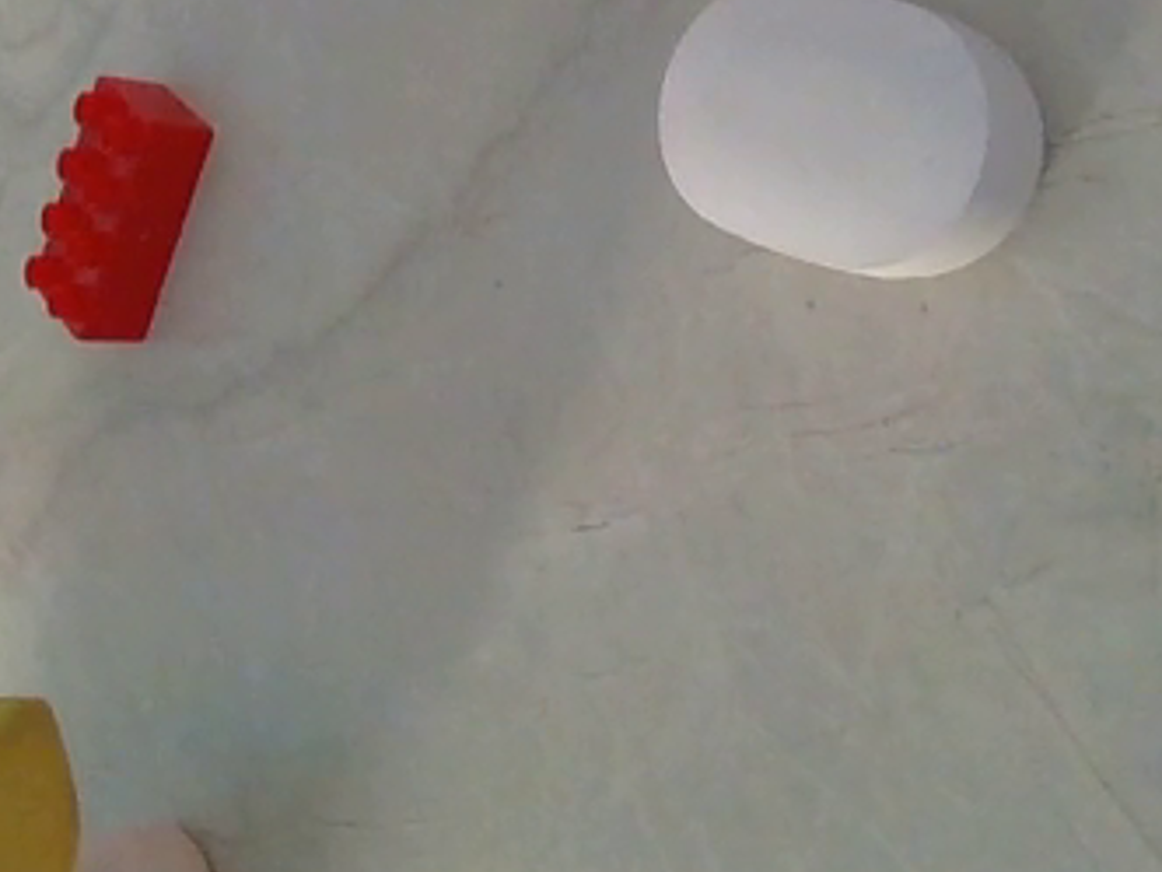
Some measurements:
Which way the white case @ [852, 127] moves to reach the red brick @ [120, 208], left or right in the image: left.
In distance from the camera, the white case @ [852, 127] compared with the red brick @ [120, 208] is closer.
